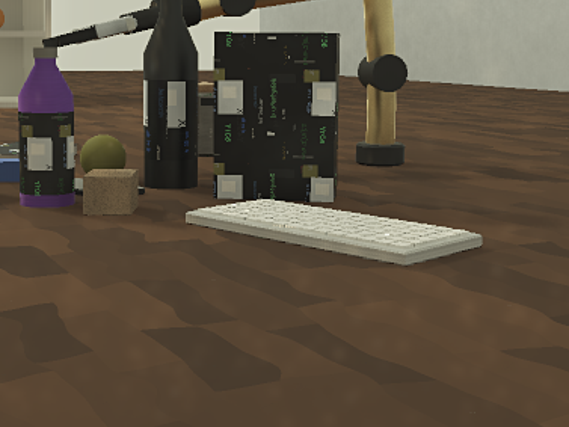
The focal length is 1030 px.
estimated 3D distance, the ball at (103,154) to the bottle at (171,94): 0.5 ft
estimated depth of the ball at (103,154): 4.8 ft
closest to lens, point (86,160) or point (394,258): point (394,258)
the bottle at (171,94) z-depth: 4.6 ft
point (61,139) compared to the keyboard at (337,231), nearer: the keyboard at (337,231)
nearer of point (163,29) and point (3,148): point (163,29)
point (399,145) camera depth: 5.6 ft
